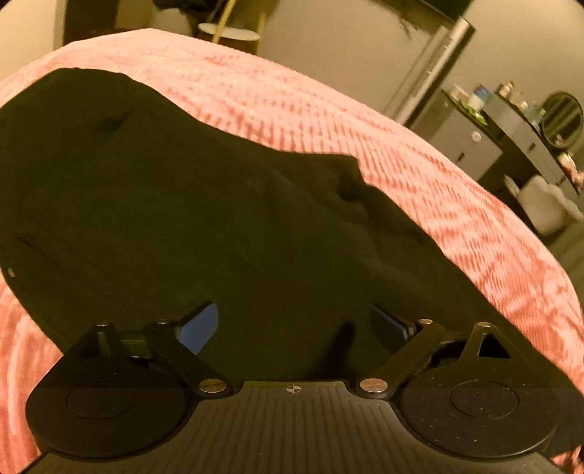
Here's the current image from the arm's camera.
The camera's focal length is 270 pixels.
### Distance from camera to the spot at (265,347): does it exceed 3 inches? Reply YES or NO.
YES

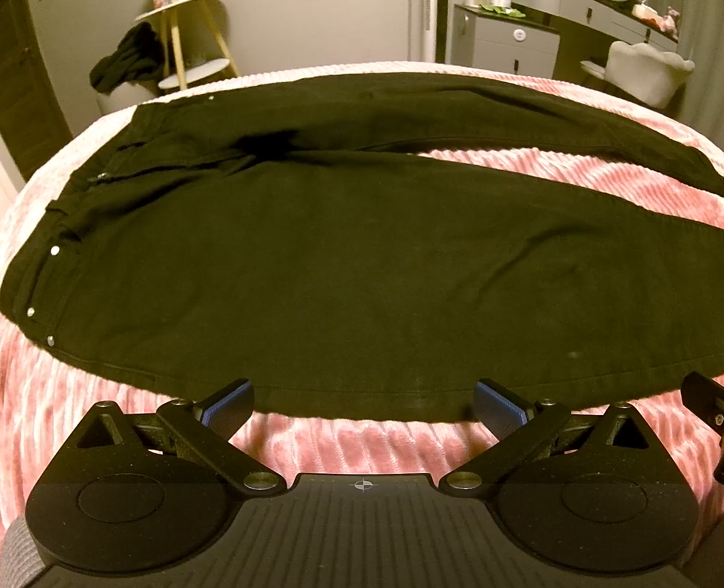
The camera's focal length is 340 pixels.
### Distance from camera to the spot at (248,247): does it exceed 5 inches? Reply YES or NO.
YES

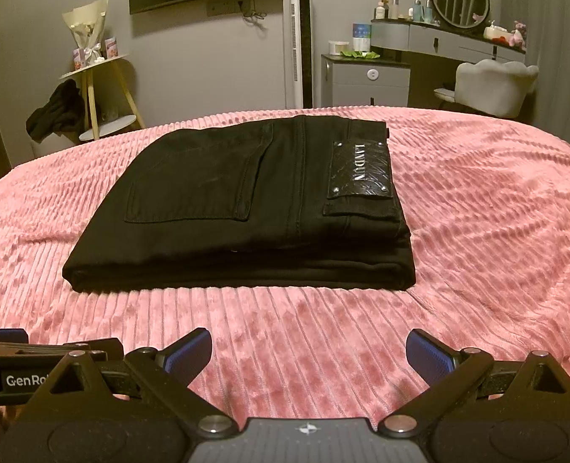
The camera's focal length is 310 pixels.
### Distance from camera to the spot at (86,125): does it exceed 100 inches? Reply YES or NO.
NO

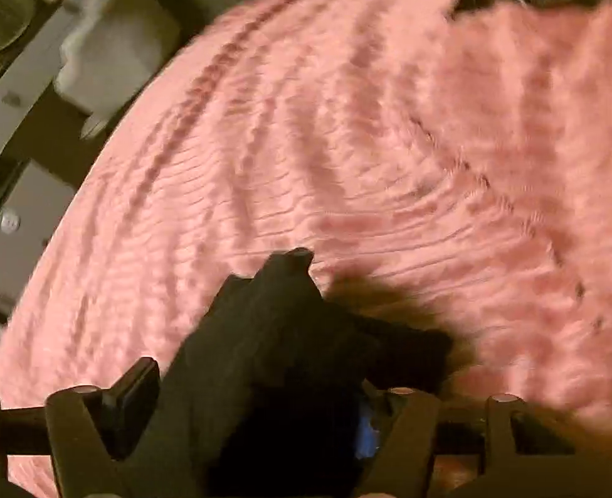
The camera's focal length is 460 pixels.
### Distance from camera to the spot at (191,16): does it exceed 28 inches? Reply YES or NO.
YES

